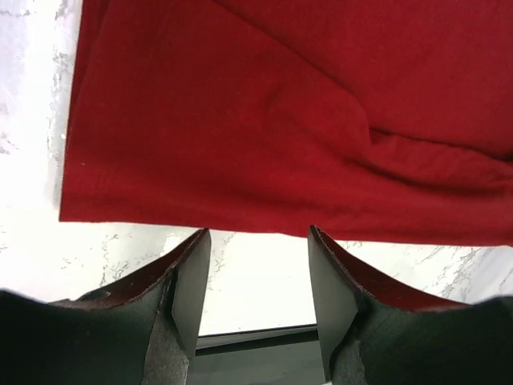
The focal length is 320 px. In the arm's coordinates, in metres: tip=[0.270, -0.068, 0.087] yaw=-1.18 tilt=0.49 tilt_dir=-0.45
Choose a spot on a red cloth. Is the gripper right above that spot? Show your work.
Red cloth: at (355, 118)
Spot straight below the gripper: (216, 166)
Error right in the picture ≈ 0.101 m
Error up in the picture ≈ 0.021 m
Picture right, in the arm's axes = (cos(yaw), sin(yaw)) = (cos(-1.18), sin(-1.18)) = (0.381, -0.925)
Picture up, in the arm's axes = (-sin(yaw), cos(yaw)) = (0.925, 0.381)
Move = error right · picture right + error up · picture up = 0.101 · (0.381, -0.925) + 0.021 · (0.925, 0.381) = (0.058, -0.085) m
Goal = tip + move = (0.270, -0.068) + (0.058, -0.085) = (0.328, -0.153) m
Distance to move = √(0.058² + (-0.085)²) = 0.103 m
Lined up (within 0.02 m)? 0.103 ≥ 0.02, so no
